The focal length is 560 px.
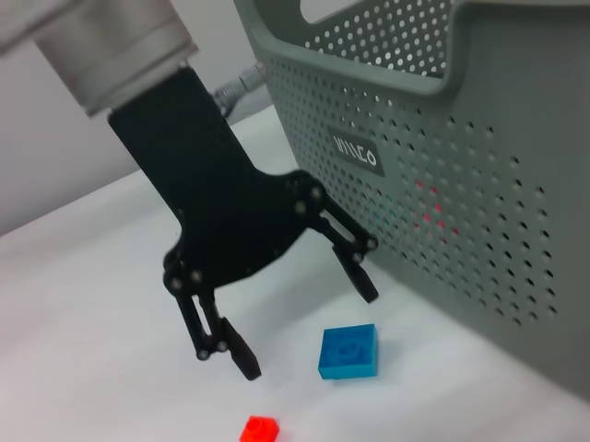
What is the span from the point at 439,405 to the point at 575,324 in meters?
0.09

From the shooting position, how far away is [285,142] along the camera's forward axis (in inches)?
23.78

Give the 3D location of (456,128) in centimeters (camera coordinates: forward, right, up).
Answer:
(22.2, 6.2, 3.8)

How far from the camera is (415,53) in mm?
496

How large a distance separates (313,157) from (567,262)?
0.21 meters

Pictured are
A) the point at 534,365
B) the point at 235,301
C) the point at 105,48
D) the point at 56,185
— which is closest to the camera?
the point at 105,48

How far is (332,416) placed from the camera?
0.30 m

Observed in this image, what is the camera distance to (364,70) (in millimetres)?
250

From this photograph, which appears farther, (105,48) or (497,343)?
(497,343)

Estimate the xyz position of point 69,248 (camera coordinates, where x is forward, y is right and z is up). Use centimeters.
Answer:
(56.4, -23.1, -2.4)

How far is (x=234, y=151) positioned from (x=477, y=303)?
0.473 feet

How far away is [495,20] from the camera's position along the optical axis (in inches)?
6.87

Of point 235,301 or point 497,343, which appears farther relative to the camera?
point 235,301

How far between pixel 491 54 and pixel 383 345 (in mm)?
193

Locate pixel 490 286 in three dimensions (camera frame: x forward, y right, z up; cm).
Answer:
(26.5, 9.0, -3.0)

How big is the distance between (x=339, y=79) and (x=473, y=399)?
0.569 ft

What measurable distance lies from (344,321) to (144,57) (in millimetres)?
202

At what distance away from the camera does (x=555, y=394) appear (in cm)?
26.9

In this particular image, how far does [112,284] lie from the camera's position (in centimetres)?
48.1

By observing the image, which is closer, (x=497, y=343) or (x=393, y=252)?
(x=497, y=343)

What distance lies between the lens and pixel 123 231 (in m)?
0.56

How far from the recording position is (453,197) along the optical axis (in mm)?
251

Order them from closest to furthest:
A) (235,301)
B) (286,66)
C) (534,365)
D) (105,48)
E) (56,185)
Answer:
(105,48)
(534,365)
(286,66)
(235,301)
(56,185)
